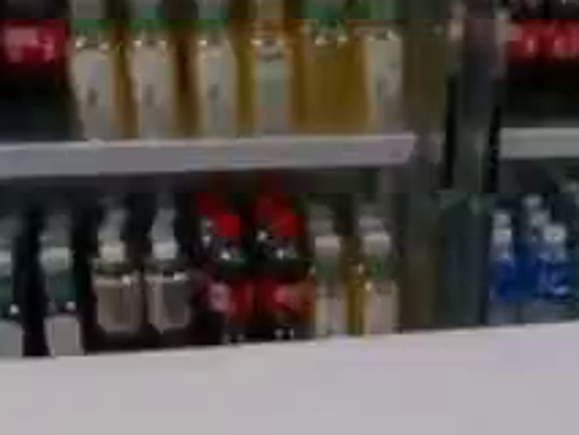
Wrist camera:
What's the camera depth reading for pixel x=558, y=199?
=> It's roughly 54.7 inches from the lens.
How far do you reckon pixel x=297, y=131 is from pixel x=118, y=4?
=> Close to 10.5 inches.
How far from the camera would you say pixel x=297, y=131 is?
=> I'd say 47.5 inches.
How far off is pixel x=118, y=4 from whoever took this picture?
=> 46.3 inches from the camera.
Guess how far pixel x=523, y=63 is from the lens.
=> It's about 47.9 inches away.
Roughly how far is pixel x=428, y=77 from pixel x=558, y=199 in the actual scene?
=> That's roughly 14.6 inches.
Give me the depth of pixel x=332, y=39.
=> That's 46.4 inches.
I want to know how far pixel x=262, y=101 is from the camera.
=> It's 46.6 inches away.
